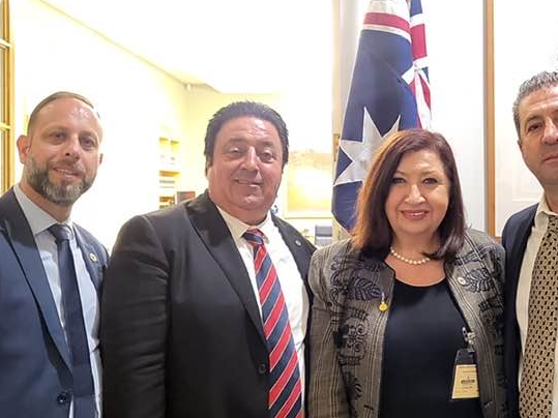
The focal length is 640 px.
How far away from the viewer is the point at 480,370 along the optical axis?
5.37 feet

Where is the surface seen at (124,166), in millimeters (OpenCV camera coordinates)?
(-1595, -450, 6880)

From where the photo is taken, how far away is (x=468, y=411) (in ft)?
5.34

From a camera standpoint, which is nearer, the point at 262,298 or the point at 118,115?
the point at 262,298

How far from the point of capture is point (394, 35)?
2344 millimetres

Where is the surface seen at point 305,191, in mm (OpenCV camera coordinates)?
(368, -228, 8546)

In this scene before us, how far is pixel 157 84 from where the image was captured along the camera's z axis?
809 centimetres

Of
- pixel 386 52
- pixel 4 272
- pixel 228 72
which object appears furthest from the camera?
pixel 228 72

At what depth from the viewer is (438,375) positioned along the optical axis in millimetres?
1634

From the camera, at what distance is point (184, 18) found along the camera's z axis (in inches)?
224

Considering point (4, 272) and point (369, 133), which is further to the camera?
point (369, 133)

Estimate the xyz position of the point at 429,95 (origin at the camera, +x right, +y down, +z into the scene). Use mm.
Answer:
(579, -437, 2413)

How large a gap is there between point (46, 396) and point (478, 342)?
1.10m

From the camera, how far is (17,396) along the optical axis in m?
1.62

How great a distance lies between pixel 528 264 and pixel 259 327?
2.51ft

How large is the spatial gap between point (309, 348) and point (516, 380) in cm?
58

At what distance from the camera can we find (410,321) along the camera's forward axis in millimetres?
1680

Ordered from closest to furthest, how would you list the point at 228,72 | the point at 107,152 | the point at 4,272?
the point at 4,272 < the point at 107,152 < the point at 228,72

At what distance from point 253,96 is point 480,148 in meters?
7.18

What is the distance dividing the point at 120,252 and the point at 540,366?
1.15 metres

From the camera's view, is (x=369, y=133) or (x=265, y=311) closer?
(x=265, y=311)

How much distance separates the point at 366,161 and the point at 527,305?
898 millimetres

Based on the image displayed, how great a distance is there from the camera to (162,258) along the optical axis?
1757 millimetres
